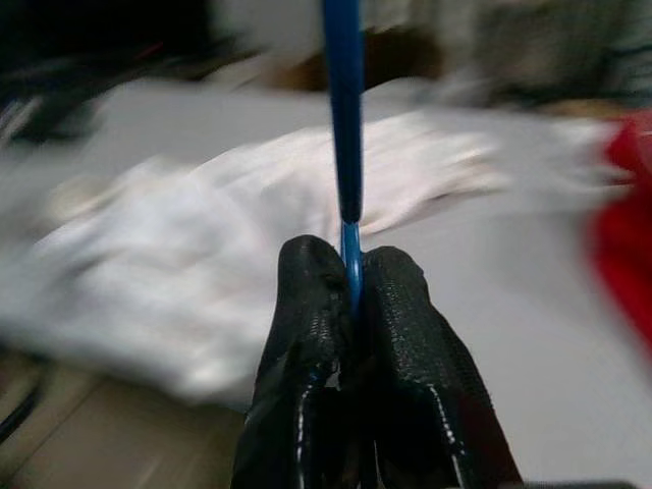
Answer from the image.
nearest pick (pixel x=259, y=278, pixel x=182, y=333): pixel x=182, y=333
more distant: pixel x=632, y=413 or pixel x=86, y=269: pixel x=86, y=269
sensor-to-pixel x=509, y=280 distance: 334 millimetres
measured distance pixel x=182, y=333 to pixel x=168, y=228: 91 millimetres
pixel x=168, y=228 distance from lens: 294 millimetres
